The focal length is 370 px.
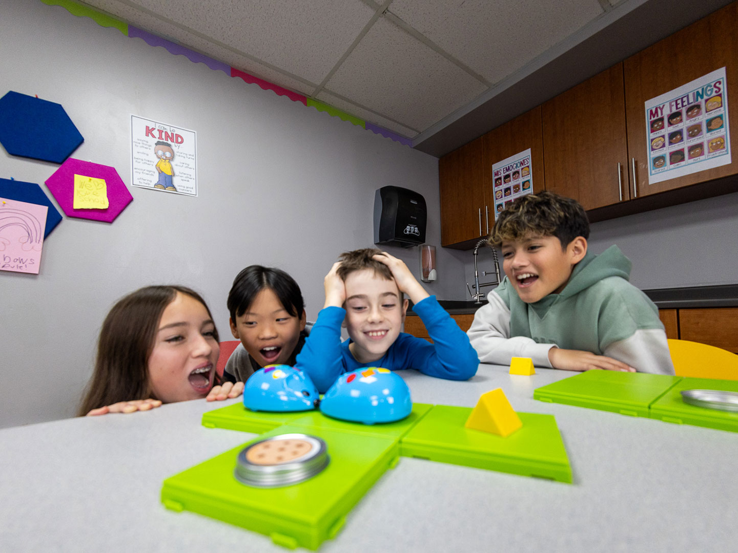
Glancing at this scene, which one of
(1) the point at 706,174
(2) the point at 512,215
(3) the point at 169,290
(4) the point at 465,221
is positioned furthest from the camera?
(4) the point at 465,221

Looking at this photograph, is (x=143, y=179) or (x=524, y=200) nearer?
(x=524, y=200)

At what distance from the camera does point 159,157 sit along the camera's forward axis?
1.77 m

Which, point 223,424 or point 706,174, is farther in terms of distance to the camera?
point 706,174

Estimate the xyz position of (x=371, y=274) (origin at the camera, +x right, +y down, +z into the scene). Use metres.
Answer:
(0.01, 0.00, 0.87)

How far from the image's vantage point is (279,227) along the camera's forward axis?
2133 mm

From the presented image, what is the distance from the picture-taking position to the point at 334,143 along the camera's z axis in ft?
7.90

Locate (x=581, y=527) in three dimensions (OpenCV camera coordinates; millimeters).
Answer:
(131, 154, 224)

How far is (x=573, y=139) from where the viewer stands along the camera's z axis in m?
2.06

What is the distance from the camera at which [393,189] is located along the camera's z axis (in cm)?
255

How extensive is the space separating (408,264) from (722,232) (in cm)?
170

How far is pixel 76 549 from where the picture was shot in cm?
21

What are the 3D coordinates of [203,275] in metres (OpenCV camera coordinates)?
(-0.83, 0.00, 1.86)

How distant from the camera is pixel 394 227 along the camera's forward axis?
2493 millimetres

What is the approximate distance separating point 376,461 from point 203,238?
183cm

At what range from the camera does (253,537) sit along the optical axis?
220 mm

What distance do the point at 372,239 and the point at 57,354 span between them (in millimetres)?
1796

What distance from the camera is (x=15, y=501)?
0.28m

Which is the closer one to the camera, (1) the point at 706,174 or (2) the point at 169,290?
(2) the point at 169,290

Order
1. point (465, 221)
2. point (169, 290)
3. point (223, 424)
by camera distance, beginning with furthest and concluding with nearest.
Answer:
point (465, 221), point (169, 290), point (223, 424)

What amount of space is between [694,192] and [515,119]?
1.09 m

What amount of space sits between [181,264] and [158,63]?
98cm

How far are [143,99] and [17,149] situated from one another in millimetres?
551
